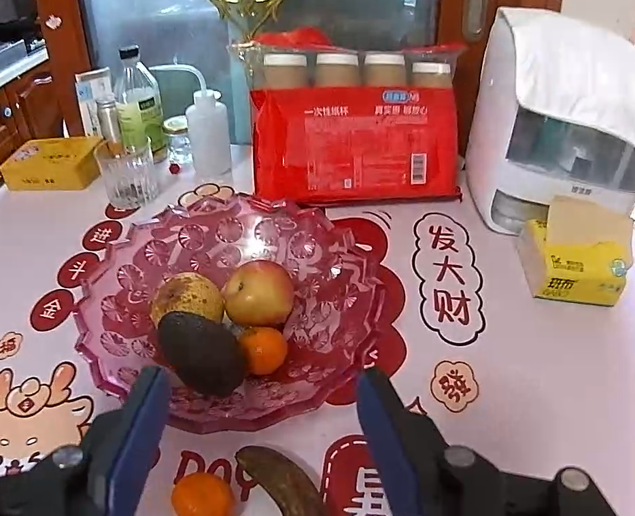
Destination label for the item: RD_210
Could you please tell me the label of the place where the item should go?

The item should go to the place labelled RD_210.

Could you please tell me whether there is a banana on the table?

Yes, there is.

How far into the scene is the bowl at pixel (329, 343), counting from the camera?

Estimated at 14.2 in.

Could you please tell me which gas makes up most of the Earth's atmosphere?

Nitrogen.

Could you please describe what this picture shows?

Two gripper fingers reach toward a table with a pink bowl of fruit, more fruit in front of it, and a red package, bottles and yellow boxes behind.

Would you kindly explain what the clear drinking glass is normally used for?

It is normally used for holding drinks such as water.

